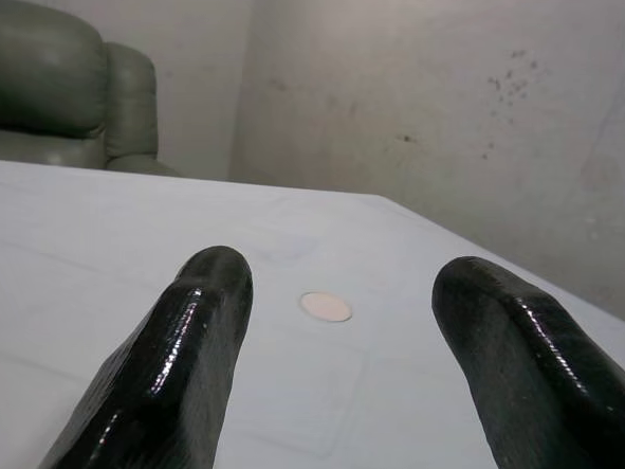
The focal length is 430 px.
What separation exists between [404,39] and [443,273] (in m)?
0.998

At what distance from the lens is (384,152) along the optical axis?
3.382 ft

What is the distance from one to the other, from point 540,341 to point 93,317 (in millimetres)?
310

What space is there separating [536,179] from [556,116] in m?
0.113

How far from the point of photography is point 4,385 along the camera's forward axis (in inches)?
9.26

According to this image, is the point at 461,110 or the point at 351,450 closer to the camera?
the point at 351,450

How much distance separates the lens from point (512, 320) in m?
0.072

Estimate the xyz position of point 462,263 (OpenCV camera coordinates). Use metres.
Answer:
(0.034, 0.006, 0.097)

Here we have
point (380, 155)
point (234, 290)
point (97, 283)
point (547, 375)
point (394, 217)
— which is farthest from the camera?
point (380, 155)

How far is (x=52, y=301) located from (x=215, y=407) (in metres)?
0.296

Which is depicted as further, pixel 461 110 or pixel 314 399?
pixel 461 110

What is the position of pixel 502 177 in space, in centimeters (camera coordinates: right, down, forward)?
(36.7, -11.0, 82.6)

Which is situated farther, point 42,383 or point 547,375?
point 42,383

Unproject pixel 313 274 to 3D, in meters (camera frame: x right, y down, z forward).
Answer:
(0.002, 0.043, 0.455)

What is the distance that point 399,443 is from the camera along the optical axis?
25.9 cm

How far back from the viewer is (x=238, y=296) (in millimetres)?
90

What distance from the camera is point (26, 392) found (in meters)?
0.234

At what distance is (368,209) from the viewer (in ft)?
2.612

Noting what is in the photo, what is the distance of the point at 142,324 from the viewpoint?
0.070 m

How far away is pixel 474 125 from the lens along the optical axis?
0.854 meters

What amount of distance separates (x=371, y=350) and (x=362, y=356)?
0.013 meters

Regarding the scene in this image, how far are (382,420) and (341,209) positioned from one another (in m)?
0.536

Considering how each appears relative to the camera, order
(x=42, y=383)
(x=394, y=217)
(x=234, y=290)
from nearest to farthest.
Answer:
(x=234, y=290)
(x=42, y=383)
(x=394, y=217)
